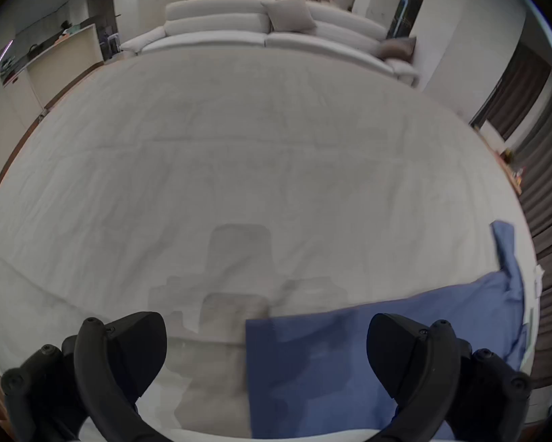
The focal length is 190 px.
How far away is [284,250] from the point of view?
160mm

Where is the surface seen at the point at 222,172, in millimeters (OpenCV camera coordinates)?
(-55, -50, 188)

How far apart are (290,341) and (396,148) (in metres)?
0.30

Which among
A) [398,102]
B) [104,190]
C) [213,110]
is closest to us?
[104,190]

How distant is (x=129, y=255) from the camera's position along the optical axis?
0.455 feet

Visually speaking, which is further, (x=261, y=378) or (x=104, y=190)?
(x=104, y=190)

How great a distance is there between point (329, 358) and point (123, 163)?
301 mm

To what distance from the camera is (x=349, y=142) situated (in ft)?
0.78

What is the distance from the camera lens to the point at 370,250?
0.555 ft

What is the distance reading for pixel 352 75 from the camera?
403mm

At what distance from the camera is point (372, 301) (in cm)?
14.7

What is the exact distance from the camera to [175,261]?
0.471 ft

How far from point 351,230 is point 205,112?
247 mm

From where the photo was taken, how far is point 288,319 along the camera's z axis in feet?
0.44

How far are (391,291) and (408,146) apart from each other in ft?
0.84

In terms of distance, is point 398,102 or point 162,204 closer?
point 162,204

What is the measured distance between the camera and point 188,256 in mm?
147

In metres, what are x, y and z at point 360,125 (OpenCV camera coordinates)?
(0.138, -0.153, 0.266)

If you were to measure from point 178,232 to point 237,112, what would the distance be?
0.617ft

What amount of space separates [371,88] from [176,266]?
55.0 cm

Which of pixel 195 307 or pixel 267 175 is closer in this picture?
pixel 195 307

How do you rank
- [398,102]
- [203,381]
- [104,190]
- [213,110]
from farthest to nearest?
1. [398,102]
2. [213,110]
3. [104,190]
4. [203,381]

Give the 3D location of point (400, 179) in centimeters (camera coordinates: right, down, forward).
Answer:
(17.0, -5.7, 22.2)
